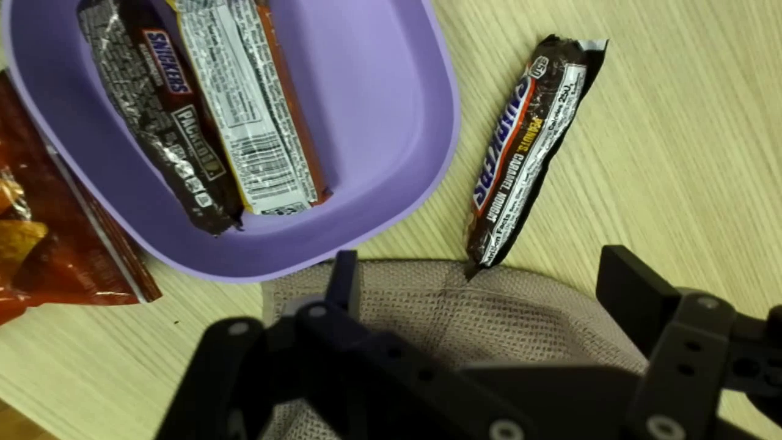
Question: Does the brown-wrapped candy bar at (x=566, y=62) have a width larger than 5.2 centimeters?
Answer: Nope.

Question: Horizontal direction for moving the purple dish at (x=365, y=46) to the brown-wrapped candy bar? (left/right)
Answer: right

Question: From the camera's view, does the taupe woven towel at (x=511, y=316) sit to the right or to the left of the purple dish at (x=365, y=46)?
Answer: right

